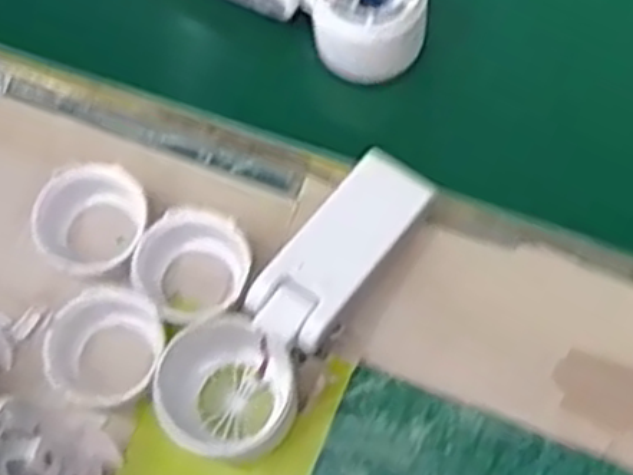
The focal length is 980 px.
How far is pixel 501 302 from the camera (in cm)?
47.0

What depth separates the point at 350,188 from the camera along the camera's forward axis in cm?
46.5

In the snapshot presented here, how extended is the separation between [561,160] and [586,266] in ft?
0.391

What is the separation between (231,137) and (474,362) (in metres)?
0.172

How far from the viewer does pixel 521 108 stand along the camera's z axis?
0.573 m

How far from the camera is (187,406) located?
451mm

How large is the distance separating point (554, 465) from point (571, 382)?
0.131 ft

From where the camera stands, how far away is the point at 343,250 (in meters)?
0.448

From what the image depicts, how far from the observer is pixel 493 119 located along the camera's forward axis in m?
0.574

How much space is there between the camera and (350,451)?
0.442m

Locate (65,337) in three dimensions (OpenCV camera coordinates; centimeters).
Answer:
(-11.5, 4.6, 44.9)

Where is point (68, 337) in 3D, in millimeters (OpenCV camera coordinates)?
(-115, 46, 451)

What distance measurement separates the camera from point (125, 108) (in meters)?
0.516

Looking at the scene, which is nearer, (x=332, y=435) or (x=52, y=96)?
(x=332, y=435)

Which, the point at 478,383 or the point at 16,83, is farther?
the point at 16,83

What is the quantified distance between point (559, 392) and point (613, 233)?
0.543 ft

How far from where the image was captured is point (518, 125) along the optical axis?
57.5cm

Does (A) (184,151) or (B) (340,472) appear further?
(A) (184,151)

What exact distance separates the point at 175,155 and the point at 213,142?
0.021 m

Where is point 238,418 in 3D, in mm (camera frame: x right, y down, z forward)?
(-36, 84, 448)

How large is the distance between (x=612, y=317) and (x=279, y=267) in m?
0.162
